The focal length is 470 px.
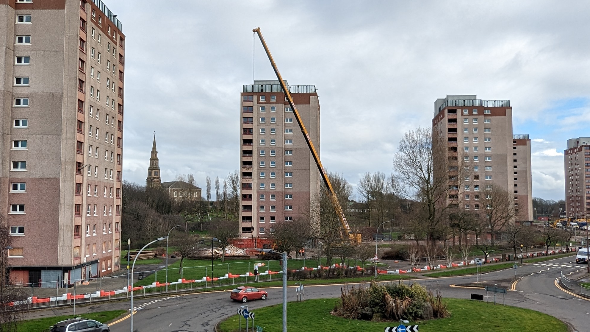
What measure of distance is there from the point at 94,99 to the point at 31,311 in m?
27.1

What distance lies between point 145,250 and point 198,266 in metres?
27.2

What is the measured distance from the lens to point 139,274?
47910 millimetres

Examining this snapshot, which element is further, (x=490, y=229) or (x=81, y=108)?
(x=490, y=229)

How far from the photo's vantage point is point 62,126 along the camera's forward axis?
4713cm

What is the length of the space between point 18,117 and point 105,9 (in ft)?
62.8

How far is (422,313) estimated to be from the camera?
29068mm

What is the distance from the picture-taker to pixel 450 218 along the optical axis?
67.6 m

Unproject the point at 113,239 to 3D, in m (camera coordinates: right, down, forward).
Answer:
(-23.34, 9.45, 59.15)

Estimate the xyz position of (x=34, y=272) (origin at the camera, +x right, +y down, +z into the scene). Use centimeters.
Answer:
(-2592, 1058, 4560)

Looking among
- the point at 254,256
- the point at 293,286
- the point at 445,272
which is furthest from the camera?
the point at 254,256

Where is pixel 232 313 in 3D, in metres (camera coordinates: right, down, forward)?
(-4.56, 10.73, 33.77)

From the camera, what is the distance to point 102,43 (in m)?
56.3

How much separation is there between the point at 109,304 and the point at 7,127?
22266 mm

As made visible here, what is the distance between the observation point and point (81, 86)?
5019cm

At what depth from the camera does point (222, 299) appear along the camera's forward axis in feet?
132

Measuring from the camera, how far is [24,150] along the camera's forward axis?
46766 millimetres

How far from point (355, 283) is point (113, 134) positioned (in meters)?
35.8

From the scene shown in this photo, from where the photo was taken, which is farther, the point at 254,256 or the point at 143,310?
the point at 254,256

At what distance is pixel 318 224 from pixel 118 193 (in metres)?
28.8

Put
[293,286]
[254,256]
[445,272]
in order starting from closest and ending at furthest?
[293,286]
[445,272]
[254,256]

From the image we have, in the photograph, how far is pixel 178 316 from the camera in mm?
32644

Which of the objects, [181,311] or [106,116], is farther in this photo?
[106,116]
